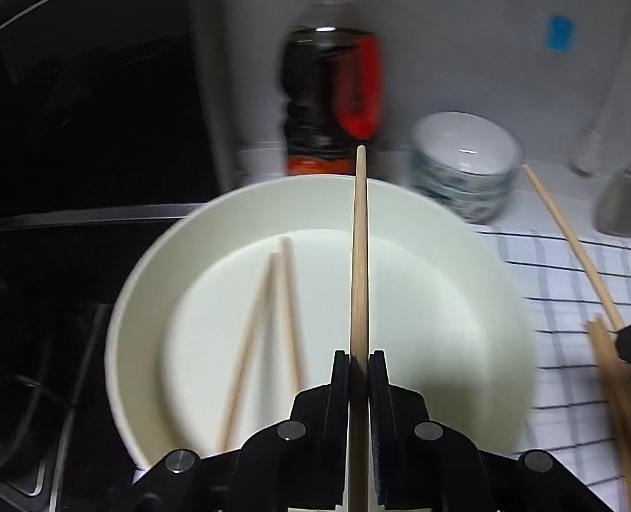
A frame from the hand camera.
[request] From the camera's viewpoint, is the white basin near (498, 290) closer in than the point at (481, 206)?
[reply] Yep
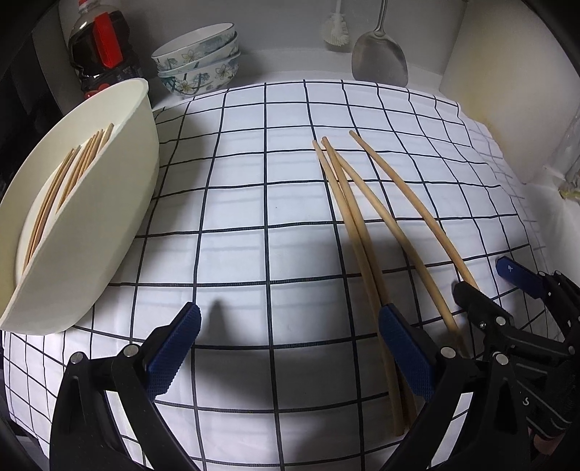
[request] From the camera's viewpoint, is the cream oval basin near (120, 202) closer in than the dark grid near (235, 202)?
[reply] Yep
